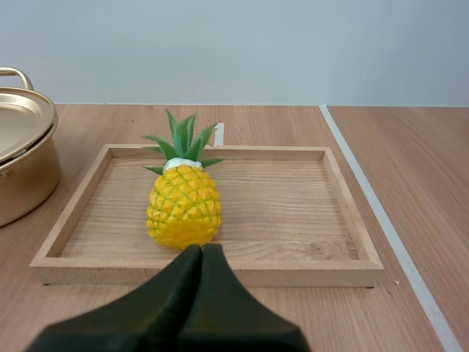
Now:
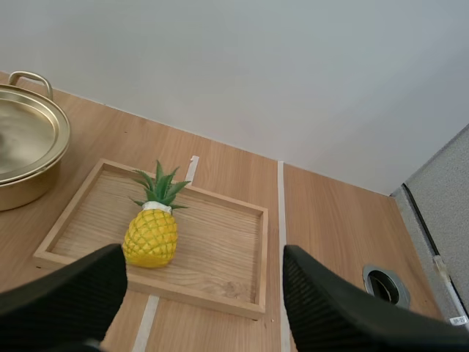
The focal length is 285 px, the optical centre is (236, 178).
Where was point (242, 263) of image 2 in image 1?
[320, 217]
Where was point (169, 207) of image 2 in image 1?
[198, 163]
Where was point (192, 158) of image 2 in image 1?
[216, 126]
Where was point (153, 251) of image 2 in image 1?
[188, 214]
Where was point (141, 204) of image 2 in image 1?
[160, 170]
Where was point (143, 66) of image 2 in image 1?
[131, 38]
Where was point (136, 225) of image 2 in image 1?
[157, 188]
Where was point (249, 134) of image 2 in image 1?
[275, 82]
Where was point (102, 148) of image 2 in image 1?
[109, 141]
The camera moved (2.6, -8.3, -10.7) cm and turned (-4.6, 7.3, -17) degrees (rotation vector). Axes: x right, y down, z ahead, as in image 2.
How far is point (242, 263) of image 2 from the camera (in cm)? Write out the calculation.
Same point in image 1: (320, 217)
Lens distortion: small
With the camera's turn undone = (320, 217) rotated by (4.6, -7.3, 17) degrees = (271, 210)
Shift in y = 210 - 263 = -53 px
Pixels from centre = 210 - 178 = 32 px
Depth = (focal length * move down - pixels from centre * move ahead) / shift = (285 * (-8.3) - 32 * (-10.7)) / (-53) = (-2365.5 - (-342.4)) / (-53) = -2023.1 / (-53) = 38.2 cm
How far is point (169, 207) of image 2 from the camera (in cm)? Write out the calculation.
Same point in image 1: (198, 163)
Lens distortion: small
With the camera's turn undone = (198, 163) rotated by (4.6, -7.3, 17) degrees = (170, 123)
Shift in y = 123 - 207 = -84 px
Pixels from centre = 123 - 178 = -55 px
Depth = (focal length * move down - pixels from centre * move ahead) / shift = (285 * (-8.3) - (-55) * (-10.7)) / (-84) = (-2365.5 - 588.5) / (-84) = -2954 / (-84) = 35.2 cm
